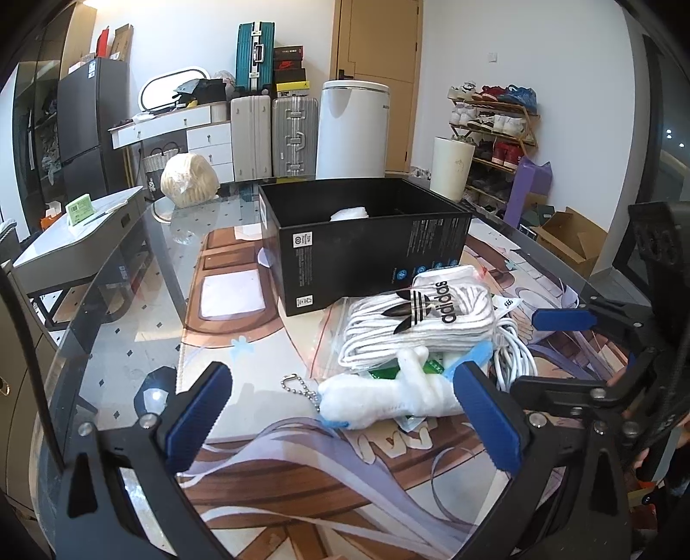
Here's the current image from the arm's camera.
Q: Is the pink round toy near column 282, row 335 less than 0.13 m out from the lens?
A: pink round toy not found
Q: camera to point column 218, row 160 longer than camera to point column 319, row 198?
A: yes
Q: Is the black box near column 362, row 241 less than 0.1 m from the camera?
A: no
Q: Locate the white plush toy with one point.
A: column 388, row 399
